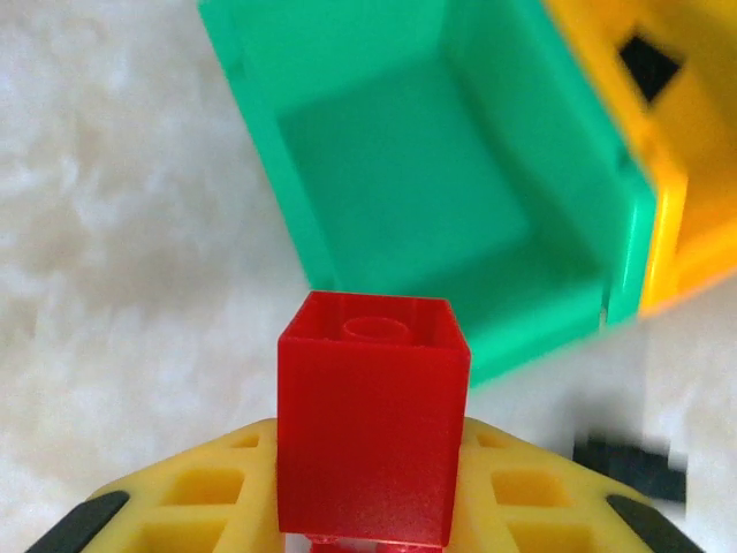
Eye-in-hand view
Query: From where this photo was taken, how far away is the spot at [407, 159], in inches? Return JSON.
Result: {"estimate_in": 9.4}
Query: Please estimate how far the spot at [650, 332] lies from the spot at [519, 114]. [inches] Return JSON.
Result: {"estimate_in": 5.0}
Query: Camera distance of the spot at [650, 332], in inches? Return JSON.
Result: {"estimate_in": 8.8}
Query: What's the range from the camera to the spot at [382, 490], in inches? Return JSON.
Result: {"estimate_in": 2.7}
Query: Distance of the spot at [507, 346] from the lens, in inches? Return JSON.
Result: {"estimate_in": 7.2}
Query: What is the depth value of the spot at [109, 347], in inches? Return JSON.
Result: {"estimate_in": 8.8}
